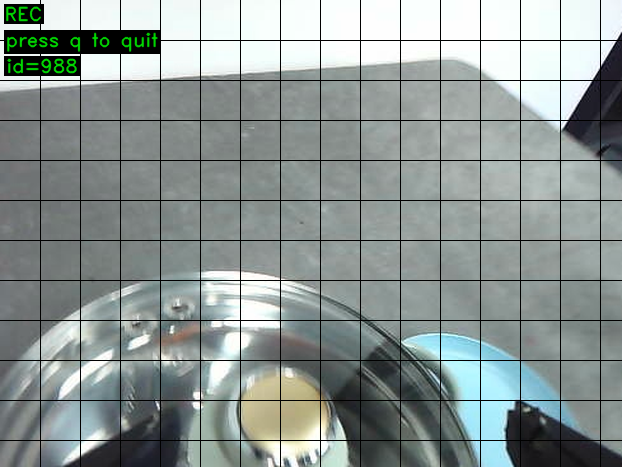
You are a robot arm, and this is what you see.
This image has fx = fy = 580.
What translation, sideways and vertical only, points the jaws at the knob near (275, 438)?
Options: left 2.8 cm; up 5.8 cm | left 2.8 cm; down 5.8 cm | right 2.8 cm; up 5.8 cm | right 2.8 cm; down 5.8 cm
left 2.8 cm; down 5.8 cm
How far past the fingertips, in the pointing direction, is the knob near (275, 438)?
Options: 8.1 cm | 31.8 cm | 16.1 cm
8.1 cm
